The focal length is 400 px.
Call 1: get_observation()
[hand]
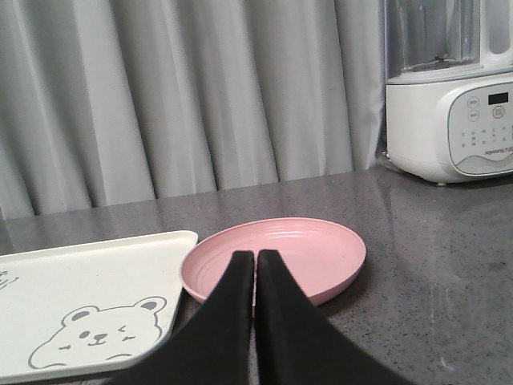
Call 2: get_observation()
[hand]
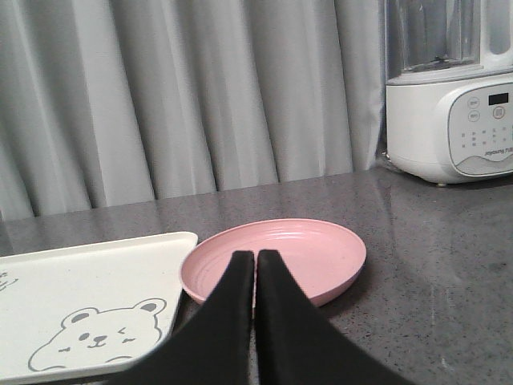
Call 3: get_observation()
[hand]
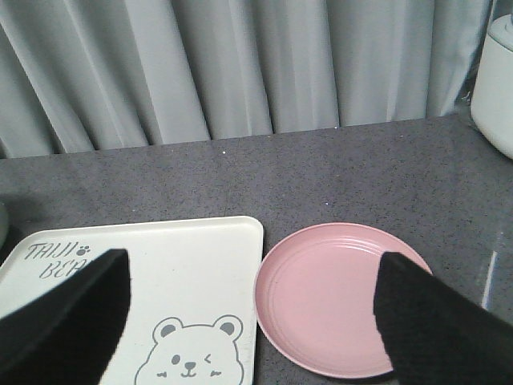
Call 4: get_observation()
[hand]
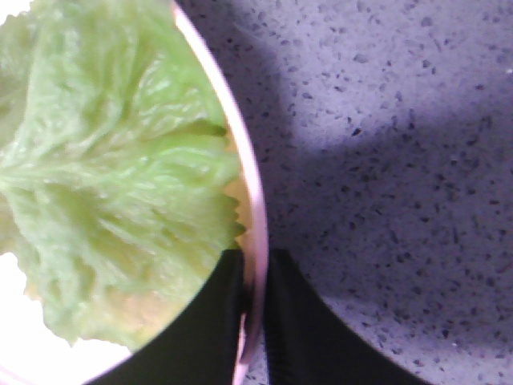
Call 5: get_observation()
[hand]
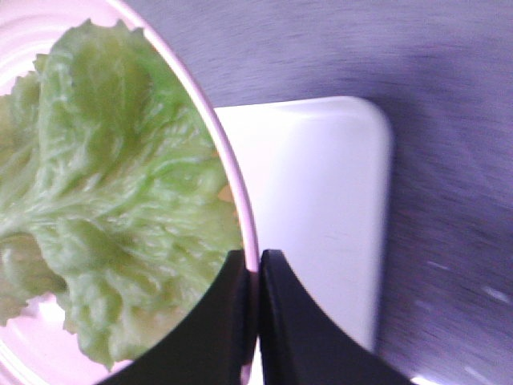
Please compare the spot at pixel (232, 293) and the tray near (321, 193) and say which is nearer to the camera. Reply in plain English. The spot at pixel (232, 293) is nearer.
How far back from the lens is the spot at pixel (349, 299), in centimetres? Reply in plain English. Somewhere near 25 centimetres.
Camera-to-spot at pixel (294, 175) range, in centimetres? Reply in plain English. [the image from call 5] 31 centimetres.
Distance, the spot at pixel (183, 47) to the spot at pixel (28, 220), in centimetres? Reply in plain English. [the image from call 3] The distance is about 39 centimetres.
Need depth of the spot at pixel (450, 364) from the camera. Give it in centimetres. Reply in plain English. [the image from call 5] 22 centimetres or so.
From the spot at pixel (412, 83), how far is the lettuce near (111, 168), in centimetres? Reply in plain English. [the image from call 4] Around 9 centimetres, point to point.
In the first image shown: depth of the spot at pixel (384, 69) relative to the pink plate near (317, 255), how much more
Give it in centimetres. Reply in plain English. The spot at pixel (384, 69) is 31 centimetres farther back.
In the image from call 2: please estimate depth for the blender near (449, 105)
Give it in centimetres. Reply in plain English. I'd say 58 centimetres.
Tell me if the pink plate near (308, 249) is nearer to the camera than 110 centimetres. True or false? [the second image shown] true
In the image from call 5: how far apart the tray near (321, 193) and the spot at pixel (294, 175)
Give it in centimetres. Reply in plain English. Best guess: 3 centimetres.
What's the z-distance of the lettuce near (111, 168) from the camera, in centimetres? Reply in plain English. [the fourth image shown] 12 centimetres, roughly.
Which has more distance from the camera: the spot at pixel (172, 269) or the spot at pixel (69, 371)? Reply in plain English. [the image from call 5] Farther: the spot at pixel (69, 371)
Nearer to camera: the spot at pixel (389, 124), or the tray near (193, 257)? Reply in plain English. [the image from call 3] Pretty sure it's the tray near (193, 257).
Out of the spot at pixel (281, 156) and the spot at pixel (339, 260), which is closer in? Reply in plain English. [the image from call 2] That's the spot at pixel (339, 260).
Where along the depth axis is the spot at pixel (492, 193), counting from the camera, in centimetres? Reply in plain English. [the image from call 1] 59 centimetres from the camera.
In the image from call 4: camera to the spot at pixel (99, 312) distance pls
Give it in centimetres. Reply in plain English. The camera is 13 centimetres from the spot at pixel (99, 312).
